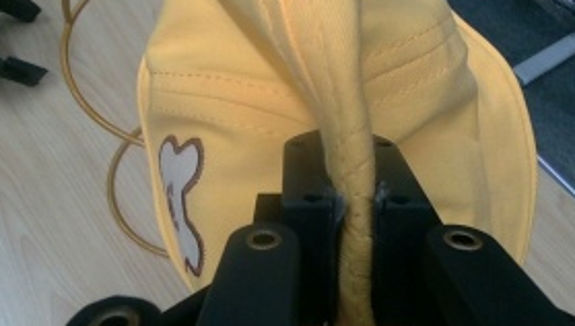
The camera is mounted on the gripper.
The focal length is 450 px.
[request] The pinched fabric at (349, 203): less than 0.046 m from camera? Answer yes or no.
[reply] No
